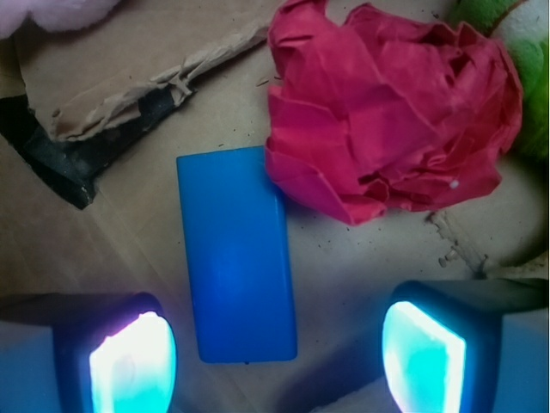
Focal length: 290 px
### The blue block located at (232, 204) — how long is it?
0.063 m.

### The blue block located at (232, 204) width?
0.030 m.

